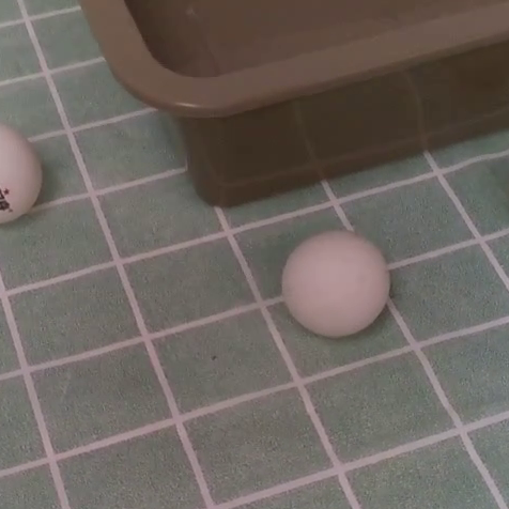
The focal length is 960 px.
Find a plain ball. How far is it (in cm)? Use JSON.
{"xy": [335, 276], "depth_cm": 34.7}
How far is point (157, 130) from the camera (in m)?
0.430
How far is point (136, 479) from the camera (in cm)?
34.2
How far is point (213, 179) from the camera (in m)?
0.383
